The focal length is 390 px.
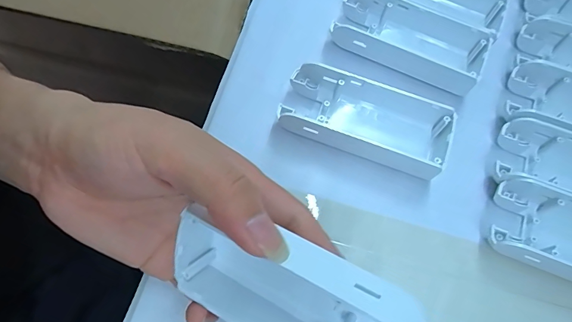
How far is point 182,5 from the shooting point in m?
0.341

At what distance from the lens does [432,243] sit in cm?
23.9

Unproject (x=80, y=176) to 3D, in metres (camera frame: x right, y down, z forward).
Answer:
(-0.087, 0.006, 0.163)

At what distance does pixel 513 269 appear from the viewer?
0.234 meters

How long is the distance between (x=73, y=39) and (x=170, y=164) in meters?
0.224

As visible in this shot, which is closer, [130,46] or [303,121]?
[303,121]

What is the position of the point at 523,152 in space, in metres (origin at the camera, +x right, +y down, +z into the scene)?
(0.163, -0.006, 0.265)

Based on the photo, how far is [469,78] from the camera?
0.261 m

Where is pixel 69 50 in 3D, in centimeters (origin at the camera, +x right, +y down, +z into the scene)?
(-17.6, -9.0, 31.4)

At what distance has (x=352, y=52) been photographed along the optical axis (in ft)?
0.950

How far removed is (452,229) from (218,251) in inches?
5.77

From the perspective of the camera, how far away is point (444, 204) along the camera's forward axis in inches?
9.81

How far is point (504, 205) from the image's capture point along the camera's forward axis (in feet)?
0.817

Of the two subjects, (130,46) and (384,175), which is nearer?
(384,175)

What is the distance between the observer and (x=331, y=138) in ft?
0.810

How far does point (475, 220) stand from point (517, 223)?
0.028 meters

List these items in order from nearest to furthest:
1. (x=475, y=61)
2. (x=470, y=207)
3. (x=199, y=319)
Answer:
(x=199, y=319) < (x=470, y=207) < (x=475, y=61)

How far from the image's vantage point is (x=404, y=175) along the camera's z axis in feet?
0.826

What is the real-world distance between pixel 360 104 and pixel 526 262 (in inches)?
5.58

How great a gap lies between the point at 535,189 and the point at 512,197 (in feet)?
0.045

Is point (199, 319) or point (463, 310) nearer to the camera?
point (199, 319)

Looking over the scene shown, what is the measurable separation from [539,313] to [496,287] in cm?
2.7

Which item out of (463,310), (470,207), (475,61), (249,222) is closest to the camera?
(249,222)
